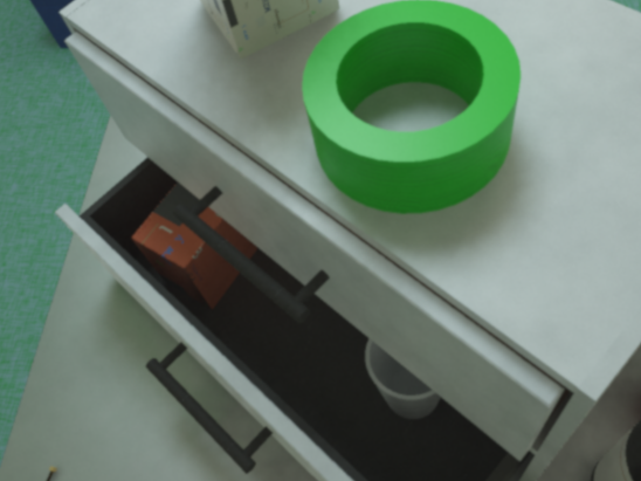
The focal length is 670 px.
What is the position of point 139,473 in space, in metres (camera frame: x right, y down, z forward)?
(-0.159, 0.205, 0.587)

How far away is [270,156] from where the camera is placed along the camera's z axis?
394mm

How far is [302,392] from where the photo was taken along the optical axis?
0.59m

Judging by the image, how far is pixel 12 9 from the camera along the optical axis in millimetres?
2016

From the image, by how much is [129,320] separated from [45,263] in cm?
97.9

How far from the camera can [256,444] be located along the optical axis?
51.2 centimetres

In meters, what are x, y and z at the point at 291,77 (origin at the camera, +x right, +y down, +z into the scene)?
(-0.018, -0.104, 0.423)

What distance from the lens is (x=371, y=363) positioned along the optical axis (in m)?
0.51

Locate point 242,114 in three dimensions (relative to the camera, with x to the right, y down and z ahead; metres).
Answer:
(-0.049, -0.079, 0.413)

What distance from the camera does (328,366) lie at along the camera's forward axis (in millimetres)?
599

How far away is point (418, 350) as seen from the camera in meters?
0.40

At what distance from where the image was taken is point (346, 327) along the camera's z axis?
2.018 feet

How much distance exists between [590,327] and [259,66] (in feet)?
0.83

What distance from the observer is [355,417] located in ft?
1.88

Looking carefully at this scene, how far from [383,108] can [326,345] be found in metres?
0.27
